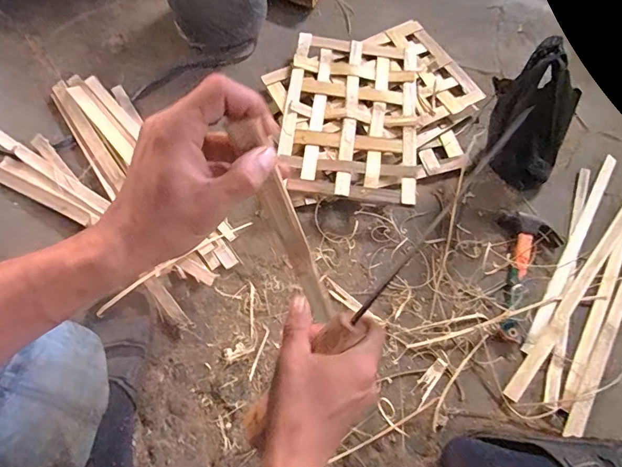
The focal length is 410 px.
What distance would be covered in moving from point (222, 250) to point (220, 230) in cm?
3.2

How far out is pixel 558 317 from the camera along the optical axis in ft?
2.065

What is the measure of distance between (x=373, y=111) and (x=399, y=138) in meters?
0.073

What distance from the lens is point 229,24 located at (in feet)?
2.546

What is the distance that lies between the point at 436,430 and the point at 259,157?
49.2 centimetres

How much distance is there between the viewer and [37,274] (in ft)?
0.753

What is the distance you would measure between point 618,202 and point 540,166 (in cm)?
16.3

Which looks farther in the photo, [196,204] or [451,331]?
[451,331]

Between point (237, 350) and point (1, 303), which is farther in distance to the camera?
point (237, 350)

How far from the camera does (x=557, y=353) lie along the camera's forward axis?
23.98 inches

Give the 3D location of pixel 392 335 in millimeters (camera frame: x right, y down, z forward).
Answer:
(120, 151, 614)

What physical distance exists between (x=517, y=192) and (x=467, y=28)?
387 millimetres

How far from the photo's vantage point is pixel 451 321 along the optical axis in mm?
624

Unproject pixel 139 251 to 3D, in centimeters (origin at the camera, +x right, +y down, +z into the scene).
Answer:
(-9.9, 1.0, 23.9)

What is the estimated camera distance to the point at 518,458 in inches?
19.34

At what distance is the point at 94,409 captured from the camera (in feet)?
1.479

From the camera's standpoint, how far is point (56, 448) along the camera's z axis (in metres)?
0.414

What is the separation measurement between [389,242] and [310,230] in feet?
0.427

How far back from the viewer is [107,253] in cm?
23.5

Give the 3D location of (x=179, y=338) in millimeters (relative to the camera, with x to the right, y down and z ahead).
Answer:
(-192, 154, 605)

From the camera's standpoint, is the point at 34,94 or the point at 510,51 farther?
the point at 510,51

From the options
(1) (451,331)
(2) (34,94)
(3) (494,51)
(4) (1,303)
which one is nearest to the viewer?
(4) (1,303)

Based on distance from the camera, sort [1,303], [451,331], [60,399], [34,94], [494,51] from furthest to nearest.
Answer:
[494,51] → [34,94] → [451,331] → [60,399] → [1,303]
